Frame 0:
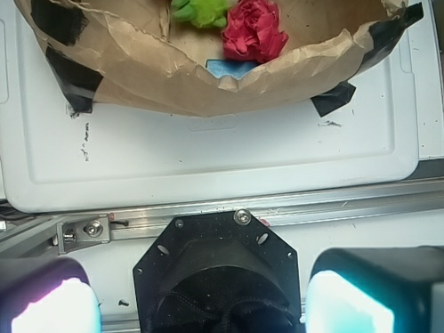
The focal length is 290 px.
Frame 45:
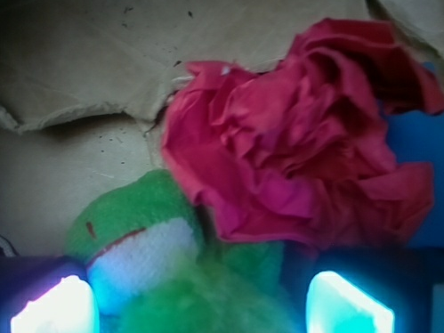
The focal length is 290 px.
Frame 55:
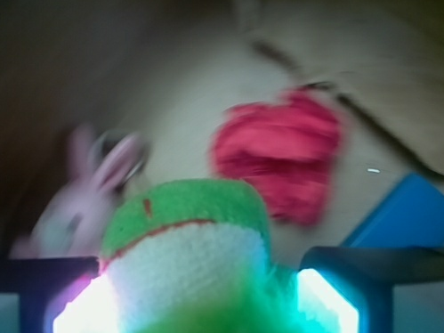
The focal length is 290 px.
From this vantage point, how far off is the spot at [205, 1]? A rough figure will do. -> Around 18cm
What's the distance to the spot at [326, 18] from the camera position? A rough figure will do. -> Around 17cm
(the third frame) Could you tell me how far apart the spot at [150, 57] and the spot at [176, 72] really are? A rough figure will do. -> Around 2cm
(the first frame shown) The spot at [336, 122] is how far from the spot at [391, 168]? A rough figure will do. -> Around 8cm
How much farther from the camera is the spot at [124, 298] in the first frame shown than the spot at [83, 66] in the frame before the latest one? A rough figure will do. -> 20cm
